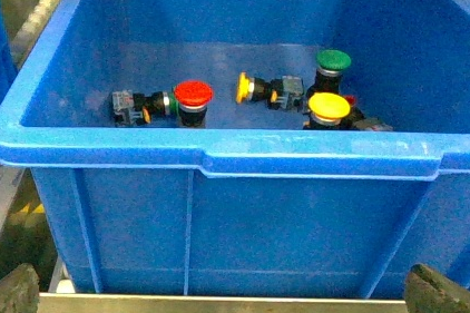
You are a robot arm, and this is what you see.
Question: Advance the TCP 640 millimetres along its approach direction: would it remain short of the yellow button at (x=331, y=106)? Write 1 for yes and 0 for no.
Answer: 0

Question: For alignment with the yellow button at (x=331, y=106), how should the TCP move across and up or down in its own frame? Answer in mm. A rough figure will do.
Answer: The gripper should go 155 millimetres right and 99 millimetres down.

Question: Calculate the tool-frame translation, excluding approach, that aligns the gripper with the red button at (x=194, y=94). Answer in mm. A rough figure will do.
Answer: The in-plane displacement from the gripper axis to the red button at (x=194, y=94) amounts to 12 millimetres right and 92 millimetres down.

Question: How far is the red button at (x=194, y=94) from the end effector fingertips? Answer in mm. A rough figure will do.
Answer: The red button at (x=194, y=94) is 388 millimetres away.

